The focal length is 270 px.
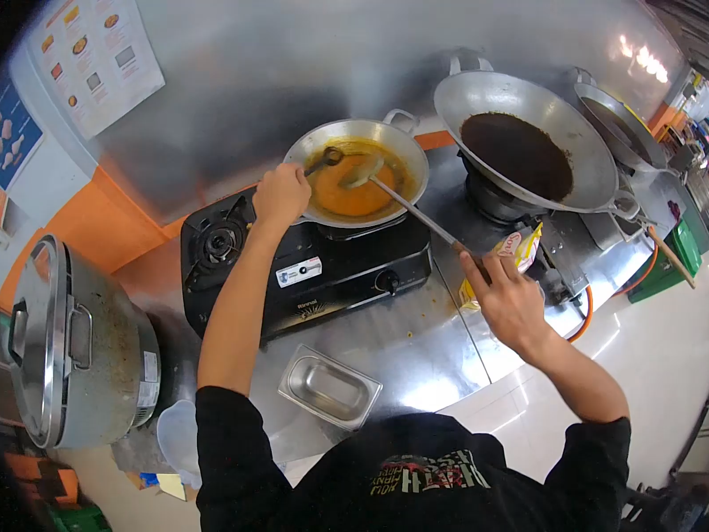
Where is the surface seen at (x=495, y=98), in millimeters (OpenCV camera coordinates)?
(398, -490, 601)

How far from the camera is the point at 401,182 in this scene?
1.800 feet

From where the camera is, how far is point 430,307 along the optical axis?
23.75 inches

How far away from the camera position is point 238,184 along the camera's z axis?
2.549ft

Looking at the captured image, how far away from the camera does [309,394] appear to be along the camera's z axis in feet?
1.767

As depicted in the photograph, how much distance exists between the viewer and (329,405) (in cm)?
50.6

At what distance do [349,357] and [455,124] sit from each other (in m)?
0.604

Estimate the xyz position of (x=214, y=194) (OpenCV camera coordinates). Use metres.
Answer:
(-0.455, -0.227, 0.779)

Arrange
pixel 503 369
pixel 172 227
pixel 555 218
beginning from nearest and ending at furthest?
1. pixel 503 369
2. pixel 555 218
3. pixel 172 227

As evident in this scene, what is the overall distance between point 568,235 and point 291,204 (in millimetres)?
808

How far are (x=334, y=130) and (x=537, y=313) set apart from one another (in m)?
0.552

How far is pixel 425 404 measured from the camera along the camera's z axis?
20.01 inches

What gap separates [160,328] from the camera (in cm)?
64.8

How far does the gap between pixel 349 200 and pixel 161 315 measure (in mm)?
649

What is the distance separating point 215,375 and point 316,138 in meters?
0.513

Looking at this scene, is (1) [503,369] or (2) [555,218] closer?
(1) [503,369]

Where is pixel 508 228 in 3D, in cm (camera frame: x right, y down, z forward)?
(44.6, -11.1, 69.7)

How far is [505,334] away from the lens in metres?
0.277

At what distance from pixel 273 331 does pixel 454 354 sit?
1.331 ft

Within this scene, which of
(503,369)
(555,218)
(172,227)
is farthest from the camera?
(172,227)

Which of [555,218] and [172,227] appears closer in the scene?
[555,218]

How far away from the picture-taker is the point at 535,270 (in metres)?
0.648
